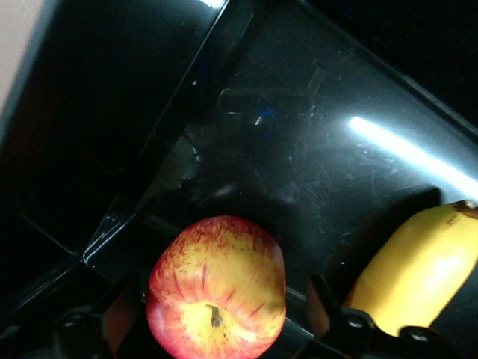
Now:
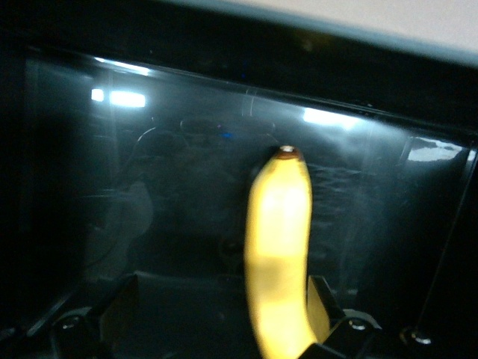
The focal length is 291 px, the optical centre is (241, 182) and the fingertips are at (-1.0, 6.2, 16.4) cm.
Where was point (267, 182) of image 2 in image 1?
[444, 234]
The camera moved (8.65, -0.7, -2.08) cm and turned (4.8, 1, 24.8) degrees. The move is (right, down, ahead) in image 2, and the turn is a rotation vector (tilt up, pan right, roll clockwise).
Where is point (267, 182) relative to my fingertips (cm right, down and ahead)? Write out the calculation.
Same point in image 1: (444, 234)
Lens distortion: small
With the camera's turn undone = (444, 234) rotated by (-4.8, -1, -24.8) degrees = (446, 169)
Shift in x = 446 - 267 = 179 px
Pixels from centre = 446 - 241 = 205 px
Depth = (focal length * move right - pixels from centre * move ahead) / shift = (291 * 8.65 - 205 * (-2.08)) / 179 = (2517.15 - (-426.4)) / 179 = 2943.55 / 179 = 16.4 cm
Right of the camera = (x - centre x) * depth / focal length = (267 - 241) * 16.4 / 291 = 1.5 cm
Down from the camera = (y - centre y) * depth / focal length = (182 - 182) * 16.4 / 291 = 0.0 cm
Offset = (right, down, depth) - fingertips = (1.5, 0.0, 16.4) - (-1.0, 6.2, 16.4) = (2.5, -6.2, 0.0) cm
If I closed now, would that point be between the fingertips? no
